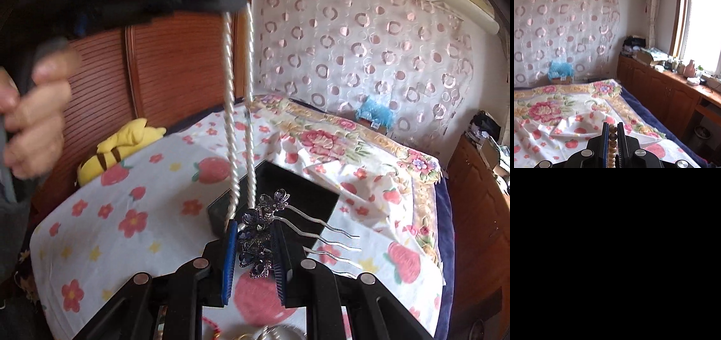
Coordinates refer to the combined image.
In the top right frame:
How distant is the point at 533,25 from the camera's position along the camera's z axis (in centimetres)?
144.7

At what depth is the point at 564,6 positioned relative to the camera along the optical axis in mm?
1564

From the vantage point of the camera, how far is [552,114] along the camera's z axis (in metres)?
0.91

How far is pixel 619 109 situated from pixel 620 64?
1.29m

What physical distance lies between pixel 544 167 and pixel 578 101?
1.12 meters

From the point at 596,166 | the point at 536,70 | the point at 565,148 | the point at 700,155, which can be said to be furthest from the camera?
the point at 536,70

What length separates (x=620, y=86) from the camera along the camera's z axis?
1457 millimetres

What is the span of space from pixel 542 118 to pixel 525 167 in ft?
1.49

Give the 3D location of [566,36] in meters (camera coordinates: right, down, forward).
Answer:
(-0.728, -0.691, 1.766)

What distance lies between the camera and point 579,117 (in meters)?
0.93

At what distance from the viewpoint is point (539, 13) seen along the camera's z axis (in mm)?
1415

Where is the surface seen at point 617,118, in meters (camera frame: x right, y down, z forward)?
(0.002, 0.266, 1.014)

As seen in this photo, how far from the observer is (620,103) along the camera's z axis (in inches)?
48.41

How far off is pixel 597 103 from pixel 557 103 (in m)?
0.35

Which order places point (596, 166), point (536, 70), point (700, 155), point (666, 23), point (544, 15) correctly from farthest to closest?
point (666, 23) → point (536, 70) → point (544, 15) → point (700, 155) → point (596, 166)

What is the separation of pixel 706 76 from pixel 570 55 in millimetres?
1876

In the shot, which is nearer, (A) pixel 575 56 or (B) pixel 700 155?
(B) pixel 700 155

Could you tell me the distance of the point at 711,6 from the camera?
4.258ft

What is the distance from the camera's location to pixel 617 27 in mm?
2074

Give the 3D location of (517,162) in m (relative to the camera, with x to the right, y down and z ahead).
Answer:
(-0.479, 0.367, 0.435)

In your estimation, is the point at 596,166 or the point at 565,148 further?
the point at 565,148

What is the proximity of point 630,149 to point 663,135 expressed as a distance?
0.93 m

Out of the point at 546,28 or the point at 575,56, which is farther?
the point at 575,56
